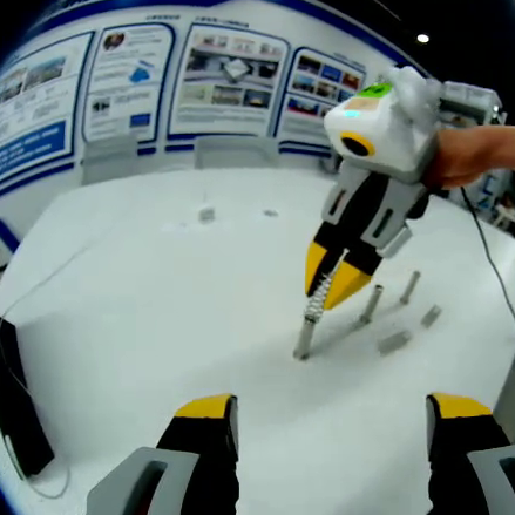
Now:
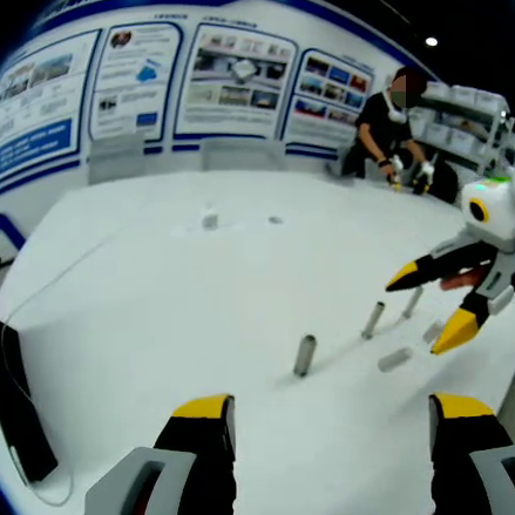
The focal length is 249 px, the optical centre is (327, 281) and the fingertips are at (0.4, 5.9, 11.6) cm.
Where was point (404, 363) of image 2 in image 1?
[403, 347]
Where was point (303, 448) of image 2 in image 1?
[305, 435]
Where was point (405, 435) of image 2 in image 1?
[406, 423]
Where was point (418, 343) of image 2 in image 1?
[416, 326]
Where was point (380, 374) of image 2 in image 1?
[380, 359]
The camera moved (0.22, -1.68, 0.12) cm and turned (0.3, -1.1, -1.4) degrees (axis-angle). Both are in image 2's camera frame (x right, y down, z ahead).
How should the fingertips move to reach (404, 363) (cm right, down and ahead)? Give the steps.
Same point in image 1: (403, 347)
Lens distortion: too large to triangulate
Estimated depth: about 30.8 cm
Right of the camera: about 10.2 cm
Down from the camera: about 11.0 cm
Offset = (right, down, depth) - fingertips = (10.2, 11.0, 30.8) - (0.4, 5.9, 11.6) = (9.8, 5.1, 19.2) cm
Would the fingertips close on that exact spot? no
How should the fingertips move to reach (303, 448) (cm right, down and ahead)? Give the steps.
Same point in image 1: (305, 435)
Lens distortion: too large to triangulate
Estimated depth: about 19.0 cm
Right of the camera: about -2.2 cm
Down from the camera: about 15.3 cm
Offset = (right, down, depth) - fingertips = (-2.2, 15.3, 19.0) - (0.4, 5.9, 11.6) = (-2.6, 9.4, 7.4) cm
Would the fingertips close on that exact spot? no
